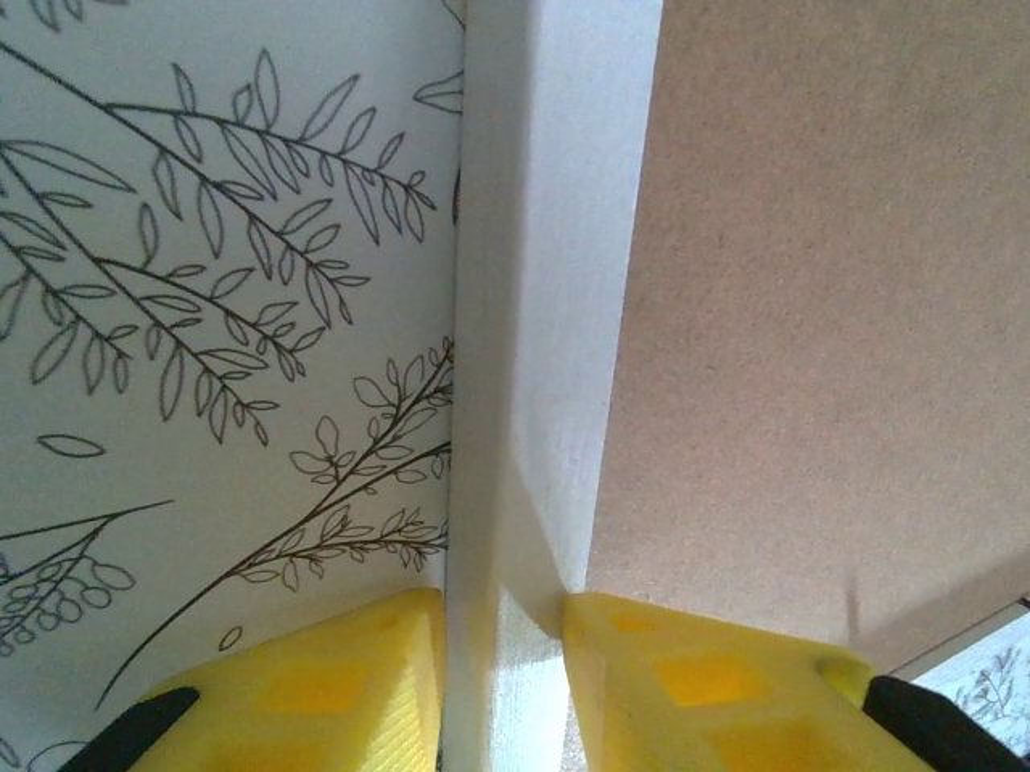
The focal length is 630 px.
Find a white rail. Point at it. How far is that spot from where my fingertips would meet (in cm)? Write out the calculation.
Where the fingertips would meet: at (532, 616), depth: about 9.4 cm
White rail: at (547, 322), depth: about 8.0 cm
Forward = object depth - fingertip depth = 8.0 - 9.4 = -1.4 cm
Right of the fingertips: about 0.2 cm
Down from the fingertips: about -4.3 cm
Straight-line distance = sqrt(forward^2 + right^2 + down^2) = sqrt((-1.4)^2 + 0.2^2 + (-4.3)^2) = 4.5 cm
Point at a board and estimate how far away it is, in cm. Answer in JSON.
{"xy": [821, 290], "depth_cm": 11.8}
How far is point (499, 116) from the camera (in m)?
0.071
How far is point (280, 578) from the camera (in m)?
0.084
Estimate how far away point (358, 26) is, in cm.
6.5
